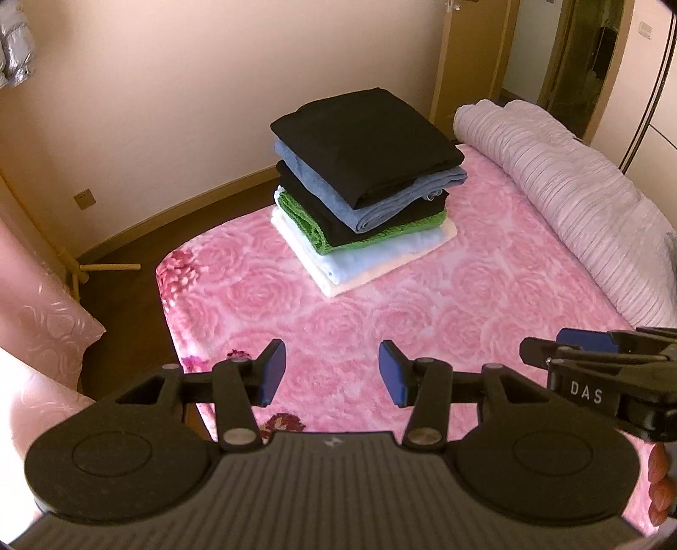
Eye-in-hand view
How far is the spot at (376, 270) from where the picture was taken (centimeters)?
It's roughly 57.7 centimeters from the lens.
If I'm looking through this camera, how far away is the spot at (276, 114) (centimeters)?
135.6 centimeters from the camera.
How far into the scene is the spot at (581, 137), counting from the camera (centimeters)?
I'd estimate 217.8 centimeters.
In this picture, how far from the camera is the spot at (268, 66) (centimeters)?
I'd estimate 114.3 centimeters.
Depth comparison between the spot at (355, 131) and the spot at (90, 226): which is farther?
The spot at (90, 226) is farther.
Tell me the distance from the camera to the spot at (332, 44). Measure in centimeters.
About 119.8 centimeters from the camera.
